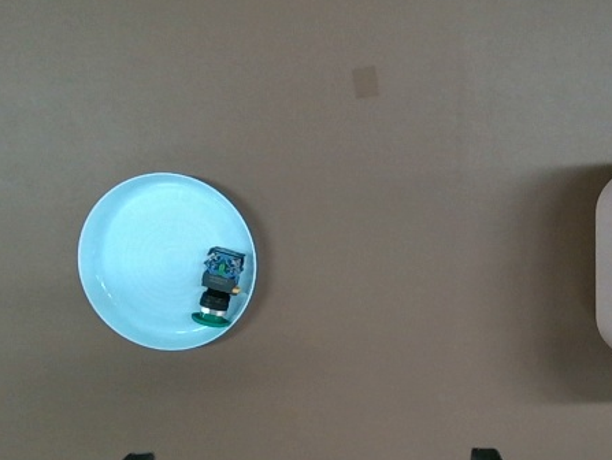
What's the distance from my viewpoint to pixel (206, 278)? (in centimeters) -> approx. 53.8 cm
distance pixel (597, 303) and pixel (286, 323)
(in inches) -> approx. 12.7 in
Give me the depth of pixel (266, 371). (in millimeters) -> approx. 573 mm
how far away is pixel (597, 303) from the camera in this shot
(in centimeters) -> approx. 51.1 cm
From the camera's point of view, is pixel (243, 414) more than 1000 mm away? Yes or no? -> no
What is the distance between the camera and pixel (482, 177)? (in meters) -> approx. 0.534 m
